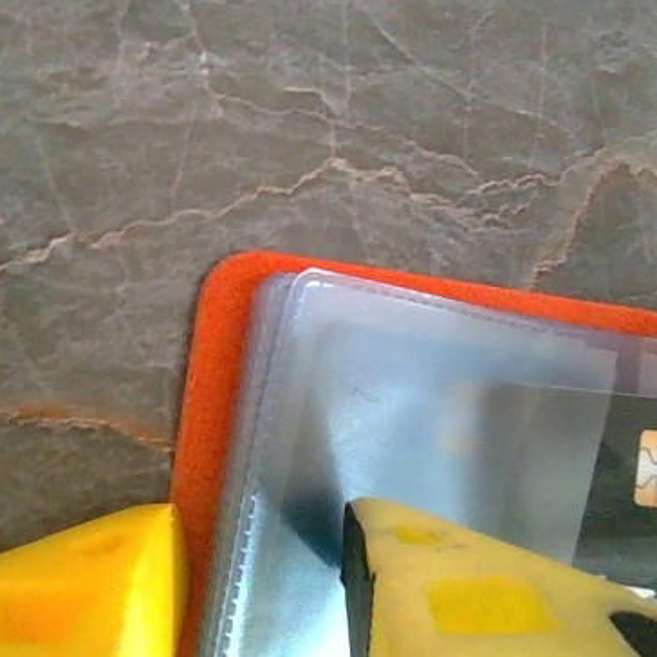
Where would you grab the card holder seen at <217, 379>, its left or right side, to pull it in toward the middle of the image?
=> right
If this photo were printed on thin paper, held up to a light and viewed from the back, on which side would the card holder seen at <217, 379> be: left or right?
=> right
